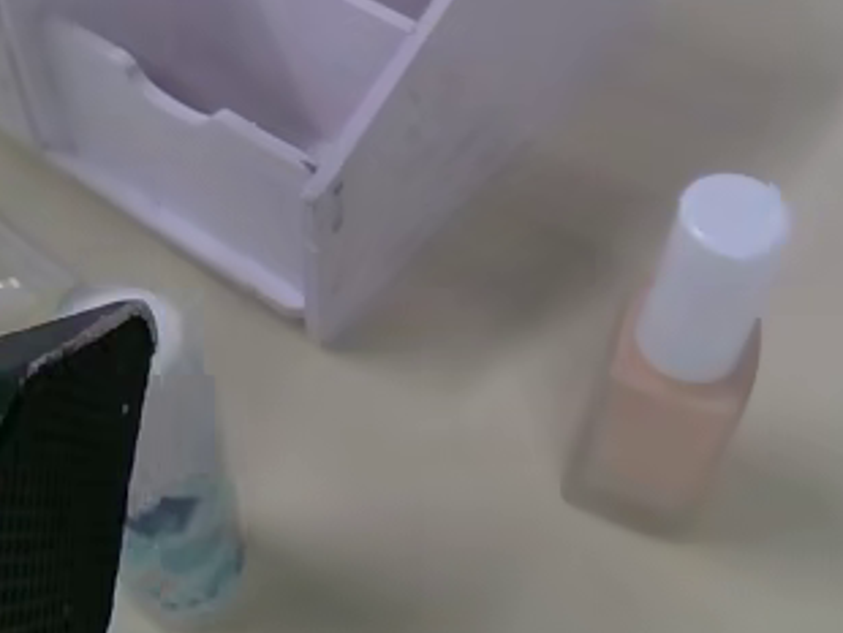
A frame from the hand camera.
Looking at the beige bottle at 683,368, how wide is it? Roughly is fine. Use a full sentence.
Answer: The breadth of the beige bottle at 683,368 is about 3 cm.
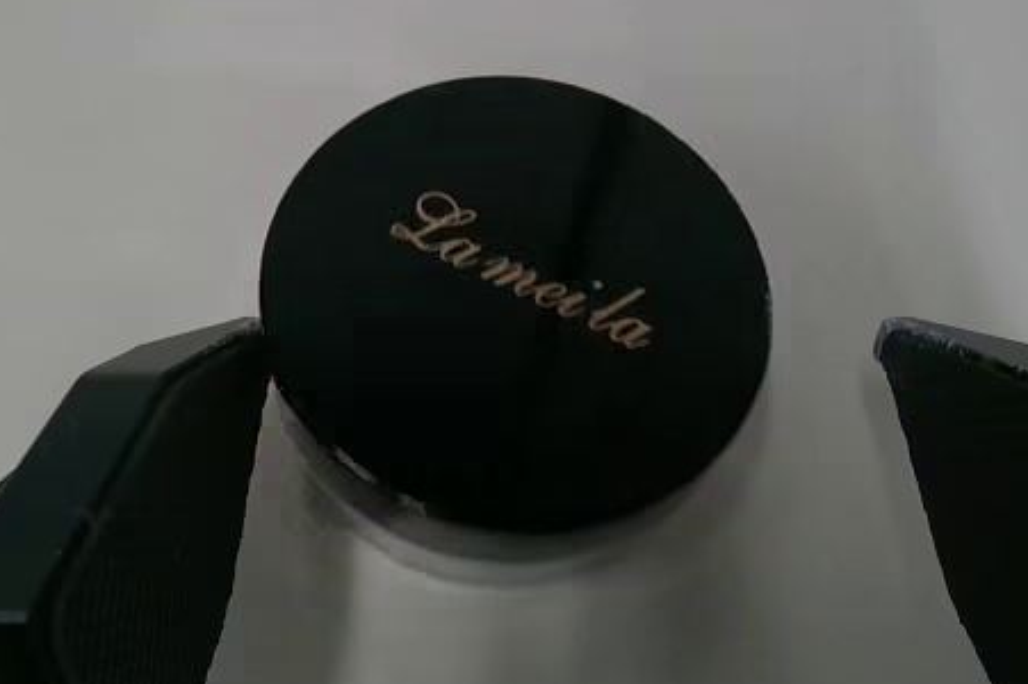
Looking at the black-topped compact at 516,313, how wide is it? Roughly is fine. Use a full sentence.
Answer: The breadth of the black-topped compact at 516,313 is about 5 cm.
